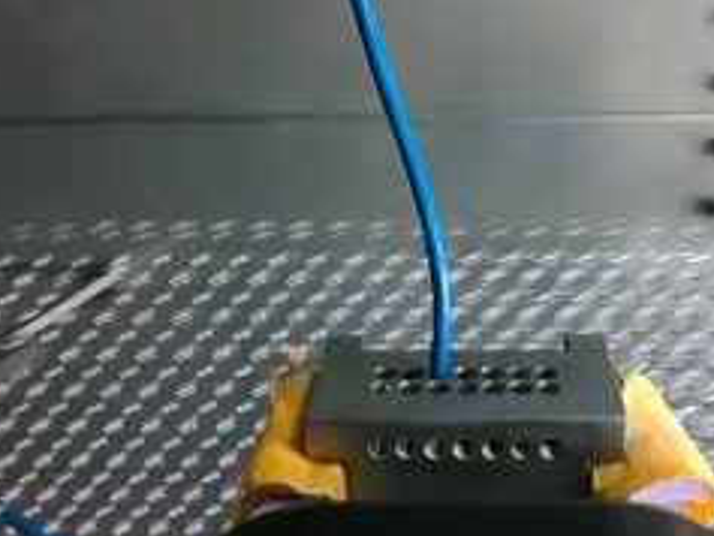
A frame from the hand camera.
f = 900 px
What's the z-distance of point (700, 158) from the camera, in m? approximately 0.432 m
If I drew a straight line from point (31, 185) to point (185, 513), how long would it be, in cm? approximately 19.3 cm
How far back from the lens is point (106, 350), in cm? approximately 49.4 cm
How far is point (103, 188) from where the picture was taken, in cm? approximately 47.2 cm
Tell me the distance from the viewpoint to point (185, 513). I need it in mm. approximately 511 mm
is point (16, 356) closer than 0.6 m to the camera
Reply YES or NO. YES
